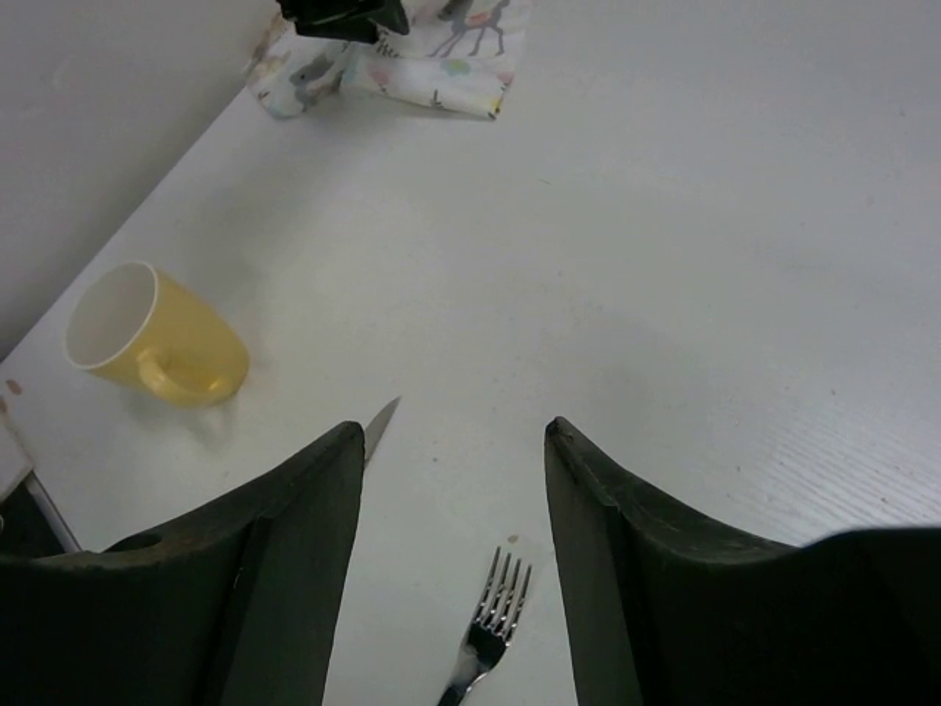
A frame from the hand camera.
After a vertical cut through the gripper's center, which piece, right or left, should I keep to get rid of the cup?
Right.
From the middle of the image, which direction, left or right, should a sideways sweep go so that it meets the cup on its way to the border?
Left.
